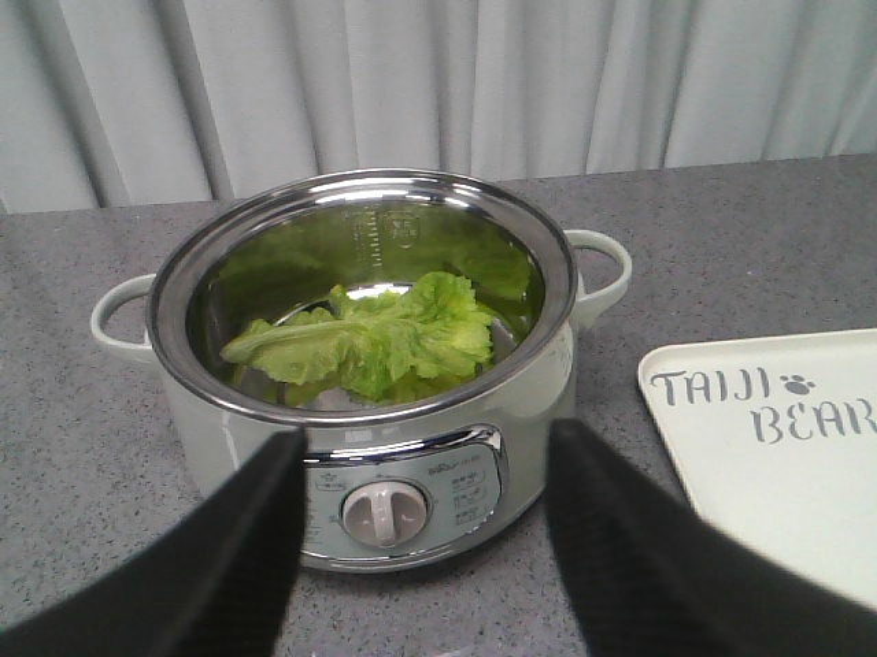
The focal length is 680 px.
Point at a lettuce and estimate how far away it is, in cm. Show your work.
Position in the image: (393, 348)
Edges: (240, 364), (488, 326)
Size in the image = √((488 - 240)² + (364 - 326)²) = 251 px
Actual size ≈ 15.5 cm
Distance from the camera = focal length · actual size / size in the image = 680 · 15.5 / 251 = 42.0 cm
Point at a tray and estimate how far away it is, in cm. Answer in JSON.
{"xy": [765, 420], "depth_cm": 44.0}
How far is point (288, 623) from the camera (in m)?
0.358
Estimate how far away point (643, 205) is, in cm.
67.6
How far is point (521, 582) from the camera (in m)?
0.368
